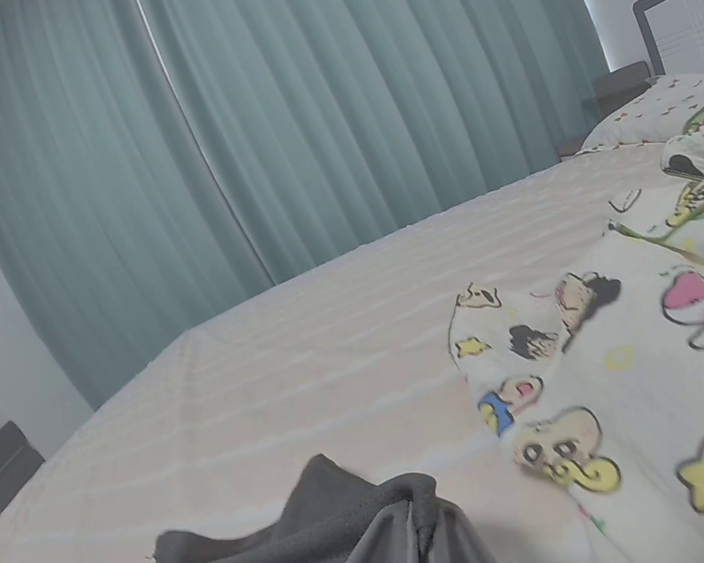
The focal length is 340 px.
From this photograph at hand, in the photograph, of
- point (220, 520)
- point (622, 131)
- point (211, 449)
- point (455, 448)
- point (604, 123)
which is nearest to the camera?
point (455, 448)

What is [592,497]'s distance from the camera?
0.081 meters

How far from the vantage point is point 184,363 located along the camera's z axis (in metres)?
0.770

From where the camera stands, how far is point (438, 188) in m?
1.371

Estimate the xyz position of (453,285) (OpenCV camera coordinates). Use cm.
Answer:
(12.6, 0.4, 41.5)

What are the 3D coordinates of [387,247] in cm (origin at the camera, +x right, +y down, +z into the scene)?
(8.7, -8.4, 85.8)

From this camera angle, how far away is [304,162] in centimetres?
139.6

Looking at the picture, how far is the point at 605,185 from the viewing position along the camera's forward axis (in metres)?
0.507

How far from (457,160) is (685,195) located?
1.289m

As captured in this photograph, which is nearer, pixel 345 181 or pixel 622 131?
pixel 622 131

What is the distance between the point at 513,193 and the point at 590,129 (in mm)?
905

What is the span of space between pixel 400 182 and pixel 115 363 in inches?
80.25

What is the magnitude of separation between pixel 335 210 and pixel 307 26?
75.5 centimetres

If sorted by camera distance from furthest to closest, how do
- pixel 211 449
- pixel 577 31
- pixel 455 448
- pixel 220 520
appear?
pixel 577 31 > pixel 211 449 > pixel 220 520 > pixel 455 448

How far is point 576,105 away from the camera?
4.054 feet

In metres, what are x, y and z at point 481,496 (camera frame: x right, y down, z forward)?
(0.061, 0.104, 0.140)

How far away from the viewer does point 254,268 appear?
156.6 cm

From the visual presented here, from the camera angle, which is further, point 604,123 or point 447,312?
point 604,123

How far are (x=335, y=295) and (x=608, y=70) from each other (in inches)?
62.12

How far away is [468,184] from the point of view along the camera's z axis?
4.446ft

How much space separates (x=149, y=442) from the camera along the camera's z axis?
0.420m

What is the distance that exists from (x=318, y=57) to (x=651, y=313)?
1.489 meters

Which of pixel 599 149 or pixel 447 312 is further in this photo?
pixel 599 149
